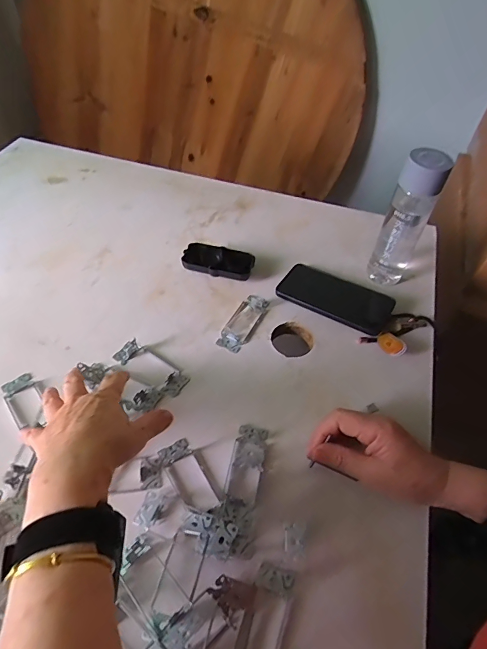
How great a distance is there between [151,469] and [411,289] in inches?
17.47

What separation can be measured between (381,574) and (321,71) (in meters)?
1.228

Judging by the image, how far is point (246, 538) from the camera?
1.284 feet

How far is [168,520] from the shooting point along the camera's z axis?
40.4 centimetres

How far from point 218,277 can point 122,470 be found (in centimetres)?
30.8

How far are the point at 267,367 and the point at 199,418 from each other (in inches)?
4.34

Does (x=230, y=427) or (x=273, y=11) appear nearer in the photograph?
(x=230, y=427)

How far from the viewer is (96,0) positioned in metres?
1.119

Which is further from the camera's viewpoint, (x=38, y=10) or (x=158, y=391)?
(x=38, y=10)

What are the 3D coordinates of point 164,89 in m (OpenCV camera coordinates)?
(-0.250, -0.746, 1.242)

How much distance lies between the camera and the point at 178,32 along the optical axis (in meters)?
1.148

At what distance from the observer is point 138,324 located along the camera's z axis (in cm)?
55.7

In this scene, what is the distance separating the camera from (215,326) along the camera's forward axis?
1.827ft

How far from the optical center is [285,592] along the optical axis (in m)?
0.363

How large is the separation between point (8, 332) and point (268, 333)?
362mm

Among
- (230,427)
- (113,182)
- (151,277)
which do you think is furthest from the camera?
(113,182)

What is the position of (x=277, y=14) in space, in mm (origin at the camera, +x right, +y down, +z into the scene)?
(93, -850, 1075)

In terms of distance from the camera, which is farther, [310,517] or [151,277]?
[151,277]

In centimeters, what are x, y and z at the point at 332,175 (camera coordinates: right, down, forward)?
(31.1, -51.8, 136.5)

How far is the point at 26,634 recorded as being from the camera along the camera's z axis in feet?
0.713

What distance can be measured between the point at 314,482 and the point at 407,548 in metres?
0.106

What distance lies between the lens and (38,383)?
0.493m

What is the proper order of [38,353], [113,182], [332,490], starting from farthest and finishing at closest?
1. [113,182]
2. [38,353]
3. [332,490]
